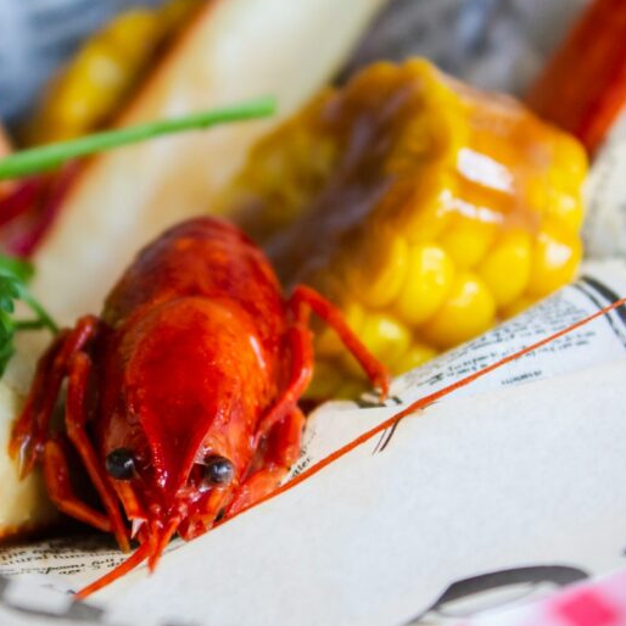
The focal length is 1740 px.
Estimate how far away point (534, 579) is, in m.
0.24
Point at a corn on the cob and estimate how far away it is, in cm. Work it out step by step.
Pixel: (413, 211)
Opposite edges: (232, 211), (581, 211)
Span in pixels = 581 − 232 = 349 px
Real span ≈ 5.8 cm
Distance from the camera = focal length × real span / span in pixels = 1740 × 5.8 / 349 = 28.9 cm
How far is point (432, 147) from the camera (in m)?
0.29
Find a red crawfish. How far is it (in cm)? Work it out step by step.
Pixel: (179, 390)
Opposite edges: (82, 592), (273, 274)
Span in pixels = √((273 − 82)² + (592 − 274)²) = 371 px
Real span ≈ 5.5 cm
Distance from the camera = focal length × real span / span in pixels = 1740 × 5.5 / 371 = 25.8 cm
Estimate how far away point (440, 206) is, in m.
0.28
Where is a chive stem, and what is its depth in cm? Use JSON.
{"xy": [87, 147], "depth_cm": 27.4}
